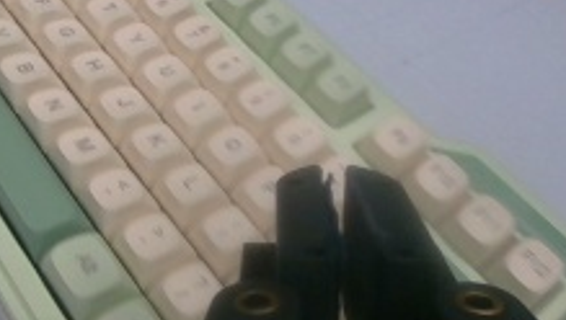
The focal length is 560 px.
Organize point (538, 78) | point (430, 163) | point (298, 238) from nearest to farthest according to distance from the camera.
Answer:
point (298, 238) → point (430, 163) → point (538, 78)

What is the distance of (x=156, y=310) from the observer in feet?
0.472

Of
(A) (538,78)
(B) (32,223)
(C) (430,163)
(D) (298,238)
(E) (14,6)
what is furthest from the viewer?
(A) (538,78)

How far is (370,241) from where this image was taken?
0.280 ft

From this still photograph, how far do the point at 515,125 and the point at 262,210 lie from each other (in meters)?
0.152

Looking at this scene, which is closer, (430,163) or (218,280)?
(218,280)

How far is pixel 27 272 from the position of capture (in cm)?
14.8

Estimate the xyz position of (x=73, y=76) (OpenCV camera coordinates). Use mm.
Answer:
(-68, -27, 187)

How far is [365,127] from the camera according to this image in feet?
0.640

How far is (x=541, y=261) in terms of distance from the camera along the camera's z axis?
0.161 m

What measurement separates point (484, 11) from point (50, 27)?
0.229m

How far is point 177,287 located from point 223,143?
0.051m

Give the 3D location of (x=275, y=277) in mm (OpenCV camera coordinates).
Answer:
(-1, 18, 83)

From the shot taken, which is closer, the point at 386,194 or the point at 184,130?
the point at 386,194

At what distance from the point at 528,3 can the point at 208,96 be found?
0.758 feet

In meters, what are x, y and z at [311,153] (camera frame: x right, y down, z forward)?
(0.009, -0.002, 0.177)

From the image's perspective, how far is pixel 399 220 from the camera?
0.089 m

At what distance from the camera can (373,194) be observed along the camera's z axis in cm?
9.7

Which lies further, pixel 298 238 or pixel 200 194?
pixel 200 194

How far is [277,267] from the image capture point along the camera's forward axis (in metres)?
0.081

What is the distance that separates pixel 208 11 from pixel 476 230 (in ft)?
0.419

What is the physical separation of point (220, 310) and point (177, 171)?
0.101 m

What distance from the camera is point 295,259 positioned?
0.264ft
